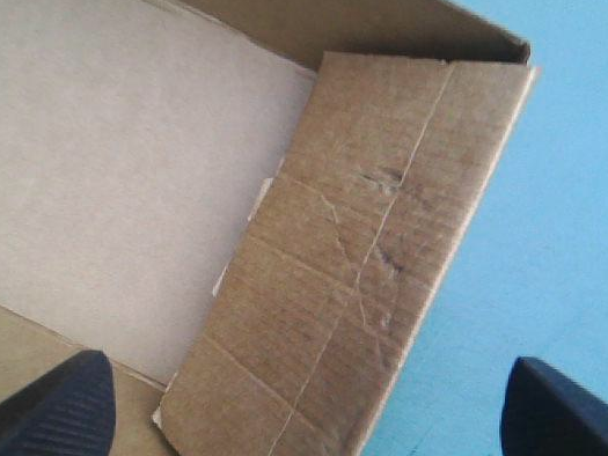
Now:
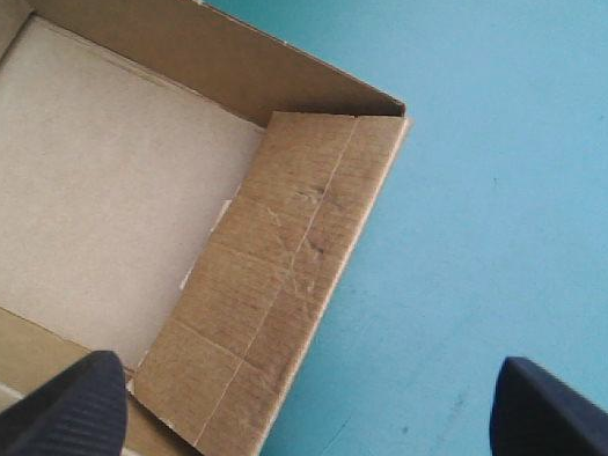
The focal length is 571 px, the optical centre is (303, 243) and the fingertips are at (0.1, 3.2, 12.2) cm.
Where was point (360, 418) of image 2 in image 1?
[434, 442]
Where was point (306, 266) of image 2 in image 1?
[378, 289]
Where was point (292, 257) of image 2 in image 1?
[357, 272]
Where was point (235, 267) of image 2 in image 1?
[281, 276]
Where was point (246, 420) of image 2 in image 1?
out of view
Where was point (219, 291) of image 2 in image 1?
[261, 305]
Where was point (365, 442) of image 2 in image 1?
out of view
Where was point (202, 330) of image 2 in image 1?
[241, 357]
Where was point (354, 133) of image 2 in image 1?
[447, 89]
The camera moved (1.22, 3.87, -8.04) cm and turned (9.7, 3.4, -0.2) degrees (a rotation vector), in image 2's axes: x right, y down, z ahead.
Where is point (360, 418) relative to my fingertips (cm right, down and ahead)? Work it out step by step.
Match in image 1: (434, 442)
Lens distortion: small
Corrected for the turn = (434, 442) rotated by (-9.7, -3.4, 0.2) degrees = (407, 556)
Shift in y = 556 - 418 = 138 px
Pixels from centre = 556 - 243 = 313 px
Depth = (focal length * move down - pixels from centre * move ahead) / shift = (571 * 3.87 - 313 * (-8.04)) / 138 = (2209.77 - (-2516.52)) / 138 = 4726.29 / 138 = 34.2 cm
Right of the camera = (x - centre x) * depth / focal length = (360 - 303) * 34.2 / 571 = 3.4 cm
Down from the camera = (y - centre y) * depth / focal length = (418 - 243) * 34.2 / 571 = 10.5 cm
Offset = (right, down, depth) - fingertips = (3.4, 10.5, 34.2) - (0.1, 3.2, 12.2) = (3.3, 7.3, 22.0) cm
Would closing now pinch that exact spot? no
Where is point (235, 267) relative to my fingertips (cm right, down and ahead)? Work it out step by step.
Match in image 1: (281, 276)
Lens distortion: small
Corrected for the turn = (281, 276) rotated by (-9.7, -3.4, 0.2) degrees = (246, 375)
Shift in y = 375 - 267 = 108 px
Pixels from centre = 375 - 243 = 132 px
Depth = (focal length * move down - pixels from centre * move ahead) / shift = (571 * 3.87 - 132 * (-8.04)) / 108 = (2209.77 - (-1061.28)) / 108 = 3271.05 / 108 = 30.3 cm
Right of the camera = (x - centre x) * depth / focal length = (235 - 303) * 30.3 / 571 = -3.6 cm
Down from the camera = (y - centre y) * depth / focal length = (267 - 243) * 30.3 / 571 = 1.3 cm
Offset = (right, down, depth) - fingertips = (-3.6, 1.3, 30.3) - (0.1, 3.2, 12.2) = (-3.7, -1.9, 18.1) cm
Would closing now pinch that exact spot? no
